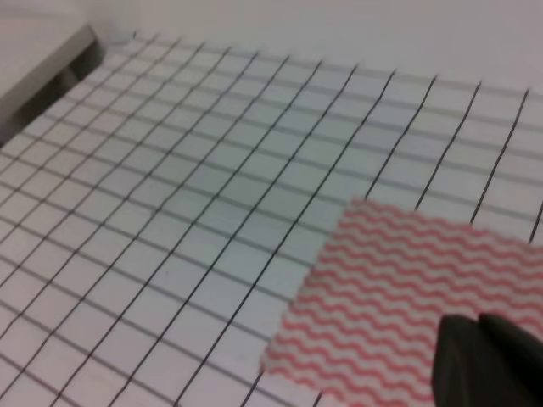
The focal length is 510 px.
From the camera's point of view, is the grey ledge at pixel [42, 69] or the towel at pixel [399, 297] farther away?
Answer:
grey ledge
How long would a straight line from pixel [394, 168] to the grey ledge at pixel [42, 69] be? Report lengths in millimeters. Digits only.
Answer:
517
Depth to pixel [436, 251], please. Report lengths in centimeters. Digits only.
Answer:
41.4
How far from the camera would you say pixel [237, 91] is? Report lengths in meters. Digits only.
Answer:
0.605
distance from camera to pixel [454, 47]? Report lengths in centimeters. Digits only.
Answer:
52.9
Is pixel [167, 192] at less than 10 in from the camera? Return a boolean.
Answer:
False
